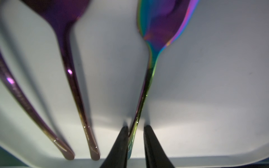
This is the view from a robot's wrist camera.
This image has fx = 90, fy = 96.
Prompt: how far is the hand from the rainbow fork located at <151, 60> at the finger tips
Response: The gap is 7.3 cm.

